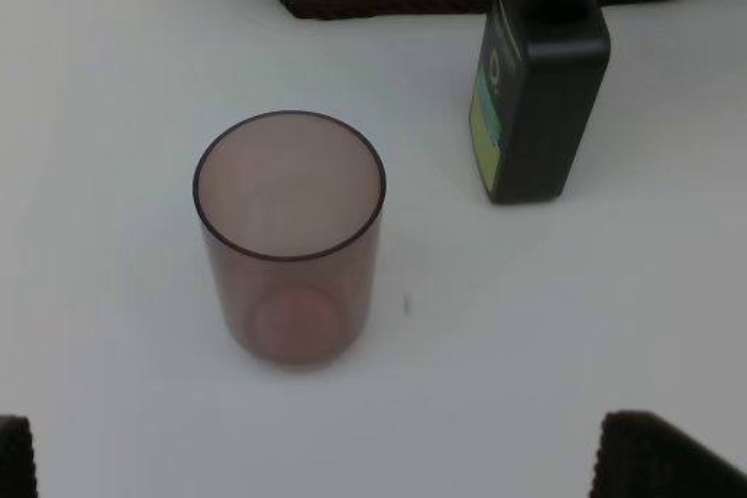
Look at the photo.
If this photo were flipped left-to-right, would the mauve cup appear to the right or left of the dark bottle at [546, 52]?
right
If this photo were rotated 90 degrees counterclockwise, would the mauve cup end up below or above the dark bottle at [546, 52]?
below
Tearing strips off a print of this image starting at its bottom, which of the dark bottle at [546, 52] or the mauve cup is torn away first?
the mauve cup
